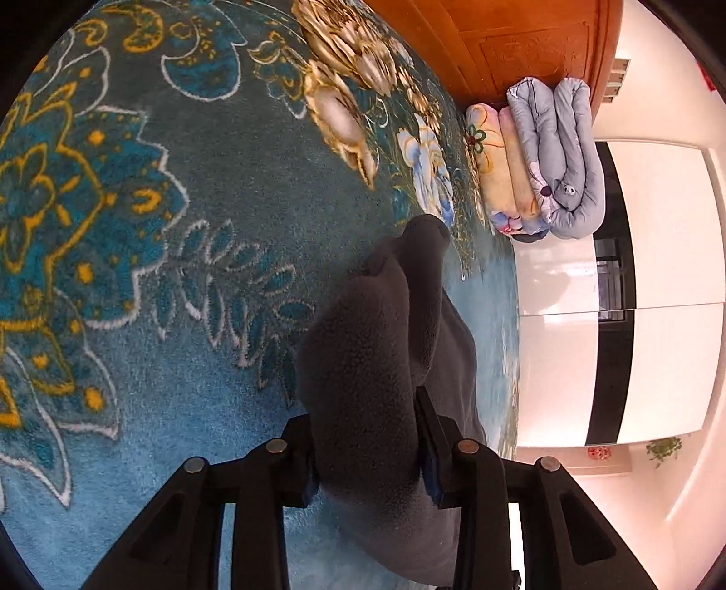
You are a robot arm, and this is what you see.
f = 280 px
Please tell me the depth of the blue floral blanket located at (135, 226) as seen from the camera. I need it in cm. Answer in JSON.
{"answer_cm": 7.4}

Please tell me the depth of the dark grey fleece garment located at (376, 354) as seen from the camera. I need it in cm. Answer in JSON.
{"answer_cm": 8.9}

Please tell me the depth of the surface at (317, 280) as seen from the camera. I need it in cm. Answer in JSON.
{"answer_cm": 16.5}

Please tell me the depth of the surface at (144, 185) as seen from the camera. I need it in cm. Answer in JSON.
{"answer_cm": 7.5}

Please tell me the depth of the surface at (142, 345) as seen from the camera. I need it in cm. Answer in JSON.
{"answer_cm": 7.7}

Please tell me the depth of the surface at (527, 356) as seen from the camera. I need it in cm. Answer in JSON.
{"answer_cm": 157.6}

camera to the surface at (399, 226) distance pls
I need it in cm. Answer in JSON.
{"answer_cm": 26.6}

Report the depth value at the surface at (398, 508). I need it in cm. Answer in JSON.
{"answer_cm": 8.6}

